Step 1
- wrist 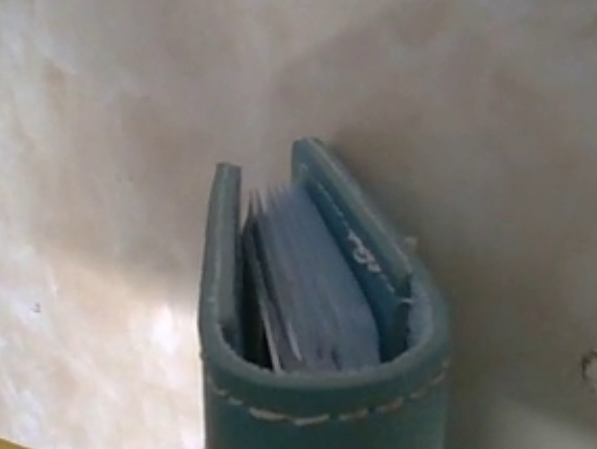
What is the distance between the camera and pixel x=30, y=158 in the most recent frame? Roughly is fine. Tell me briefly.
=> 9 inches from the camera.
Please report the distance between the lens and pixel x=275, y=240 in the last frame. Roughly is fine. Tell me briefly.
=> Roughly 4 inches.
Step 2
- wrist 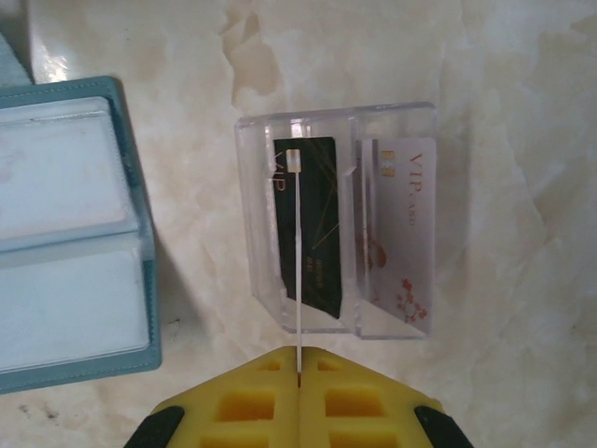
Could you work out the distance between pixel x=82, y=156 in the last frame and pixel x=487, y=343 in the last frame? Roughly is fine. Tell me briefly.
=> approx 11 inches
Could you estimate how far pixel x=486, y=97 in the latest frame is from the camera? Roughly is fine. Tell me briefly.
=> 8 inches, roughly.
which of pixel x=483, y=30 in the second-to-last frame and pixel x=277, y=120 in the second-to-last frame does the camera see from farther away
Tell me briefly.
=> Pixel x=277, y=120 in the second-to-last frame is farther.
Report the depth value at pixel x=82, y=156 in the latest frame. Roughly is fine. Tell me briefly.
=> Close to 7 inches.
